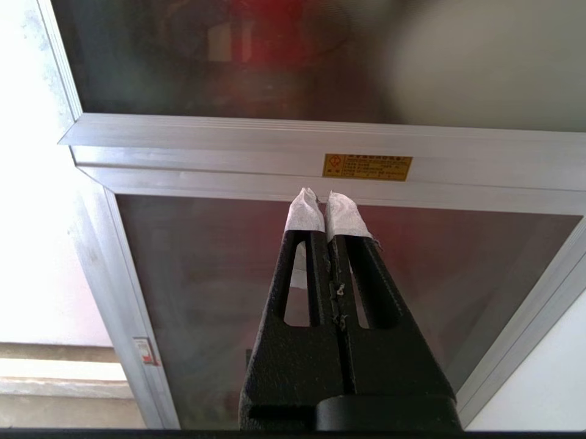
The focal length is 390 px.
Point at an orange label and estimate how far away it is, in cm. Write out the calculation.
Position in the image: (367, 167)
Edge pixels: (323, 165), (410, 169)
Size in pixels = √((410 − 323)² + (169 − 165)²) = 87 px
Physical size ≈ 8.7 cm
Depth = focal length × physical size / size in pixels = 390 × 8.7 / 87 = 39.0 cm
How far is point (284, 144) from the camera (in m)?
0.38
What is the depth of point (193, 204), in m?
0.43
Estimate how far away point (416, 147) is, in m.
0.38
